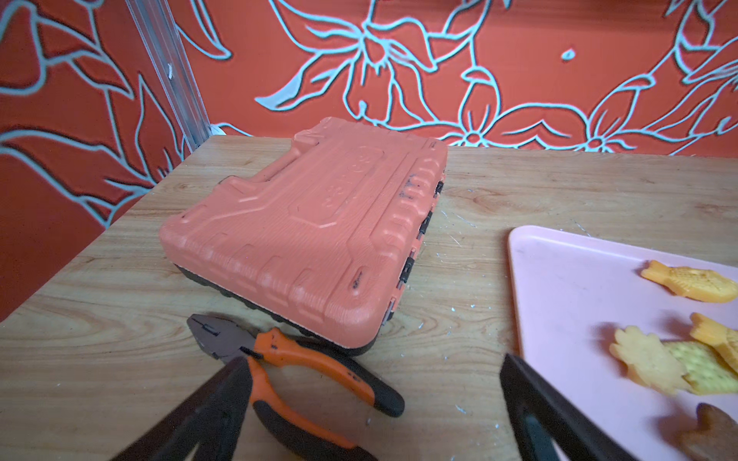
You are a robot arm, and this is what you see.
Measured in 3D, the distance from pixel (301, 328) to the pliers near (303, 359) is 2 cm.
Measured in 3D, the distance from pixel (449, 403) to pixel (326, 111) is 44 cm.
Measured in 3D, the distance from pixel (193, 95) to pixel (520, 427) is 56 cm.
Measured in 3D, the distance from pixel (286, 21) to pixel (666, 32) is 57 cm.
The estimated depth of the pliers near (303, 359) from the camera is 18 cm.
